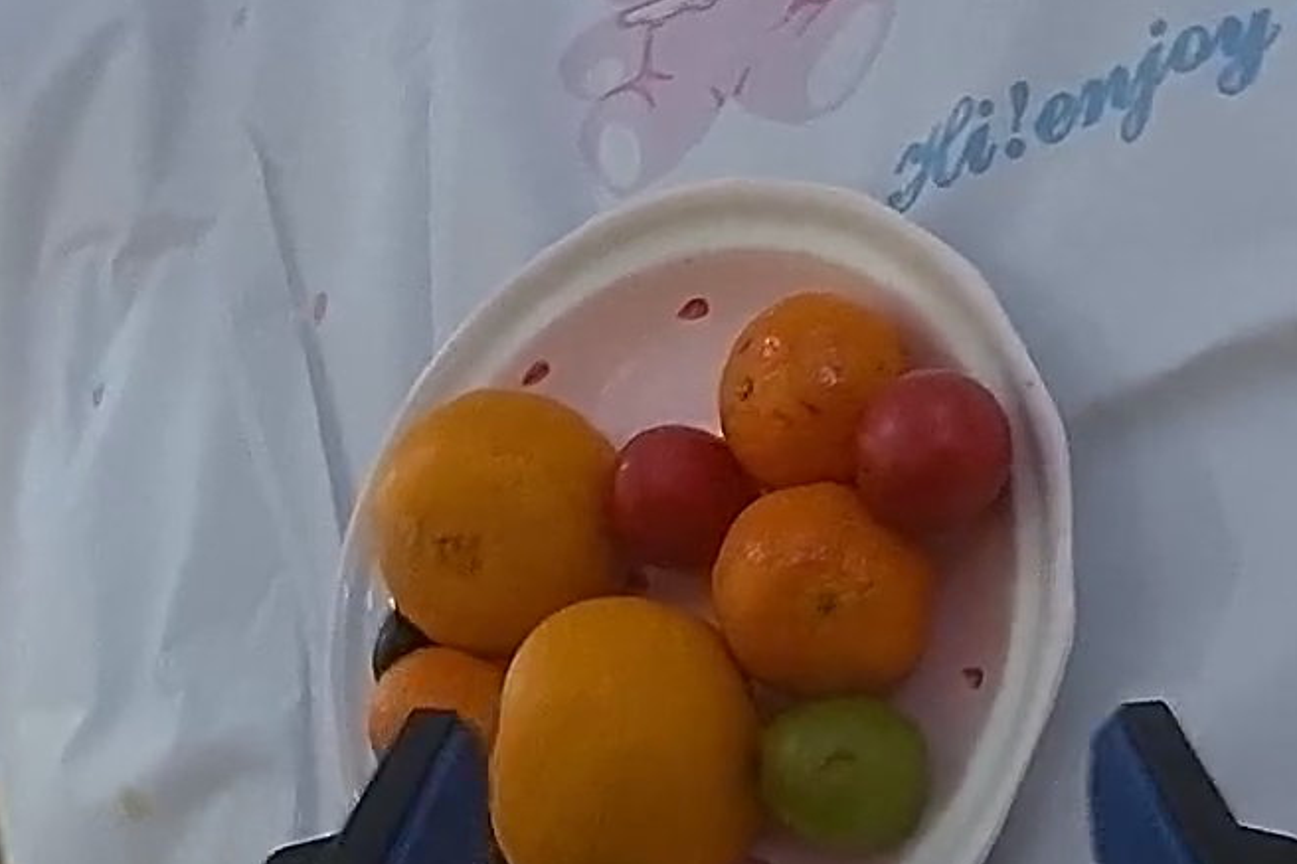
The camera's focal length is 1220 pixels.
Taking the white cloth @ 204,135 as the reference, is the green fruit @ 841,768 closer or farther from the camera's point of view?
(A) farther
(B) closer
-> (B) closer
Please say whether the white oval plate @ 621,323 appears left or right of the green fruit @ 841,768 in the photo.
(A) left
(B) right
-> (A) left
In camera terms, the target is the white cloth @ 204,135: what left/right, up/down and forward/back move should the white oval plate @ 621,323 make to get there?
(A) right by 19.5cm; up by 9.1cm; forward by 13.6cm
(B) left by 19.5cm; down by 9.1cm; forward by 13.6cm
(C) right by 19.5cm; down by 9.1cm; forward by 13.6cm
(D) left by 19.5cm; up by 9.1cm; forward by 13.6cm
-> (D) left by 19.5cm; up by 9.1cm; forward by 13.6cm
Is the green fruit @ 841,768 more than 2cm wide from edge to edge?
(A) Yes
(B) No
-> (A) Yes
